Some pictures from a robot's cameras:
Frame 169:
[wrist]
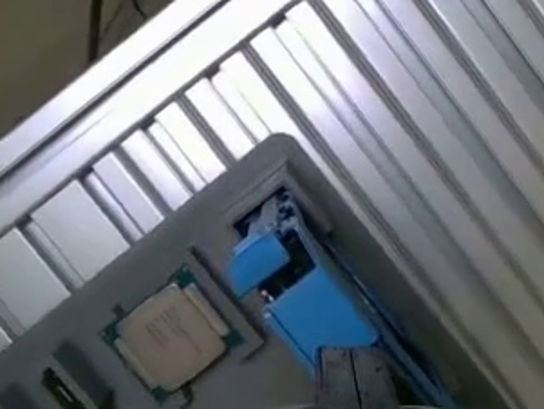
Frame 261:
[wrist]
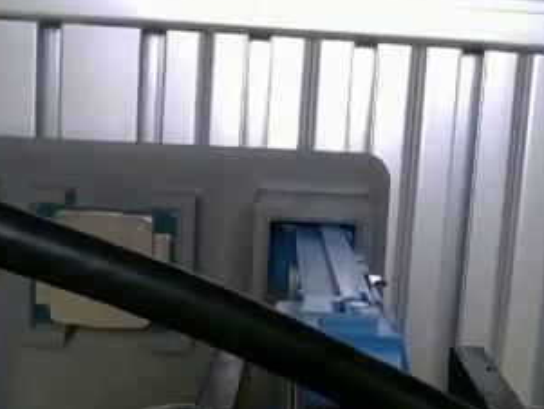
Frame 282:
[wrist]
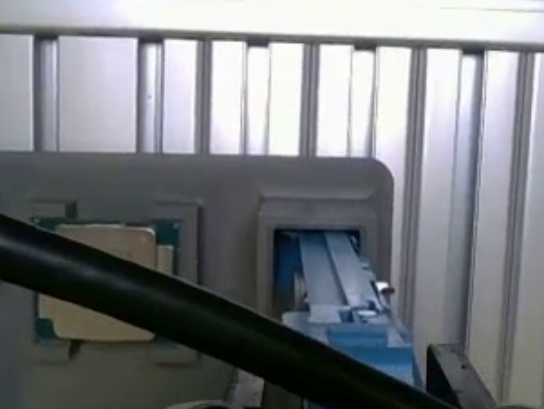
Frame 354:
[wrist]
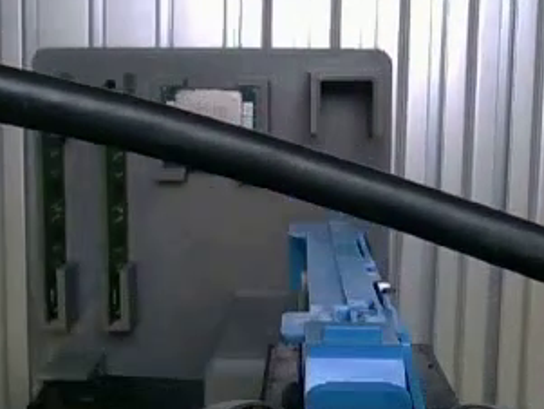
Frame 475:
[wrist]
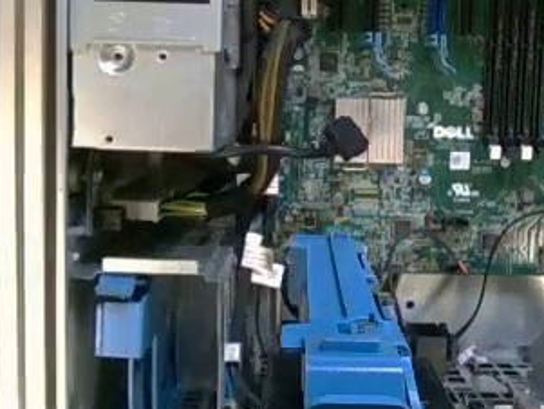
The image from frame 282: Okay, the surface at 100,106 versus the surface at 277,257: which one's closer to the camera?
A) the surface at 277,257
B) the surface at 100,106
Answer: A
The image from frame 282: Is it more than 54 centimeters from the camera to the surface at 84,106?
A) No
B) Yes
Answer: A
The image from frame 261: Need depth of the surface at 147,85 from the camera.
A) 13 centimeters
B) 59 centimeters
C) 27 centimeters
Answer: C
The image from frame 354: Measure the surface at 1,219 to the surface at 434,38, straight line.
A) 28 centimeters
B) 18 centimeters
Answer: A
